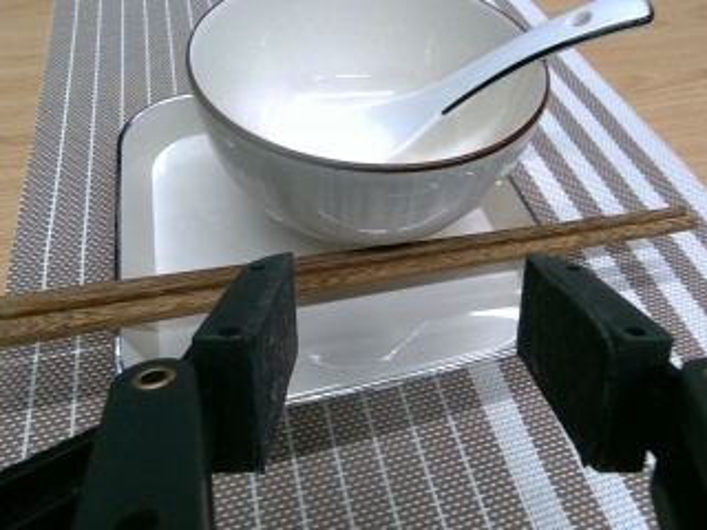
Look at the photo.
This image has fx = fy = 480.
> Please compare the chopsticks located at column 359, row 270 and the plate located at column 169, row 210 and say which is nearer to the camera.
the chopsticks
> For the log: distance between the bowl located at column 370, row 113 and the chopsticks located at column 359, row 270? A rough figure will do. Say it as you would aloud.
seventy-one millimetres
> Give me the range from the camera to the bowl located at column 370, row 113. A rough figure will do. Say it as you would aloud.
one hundred ninety-two millimetres
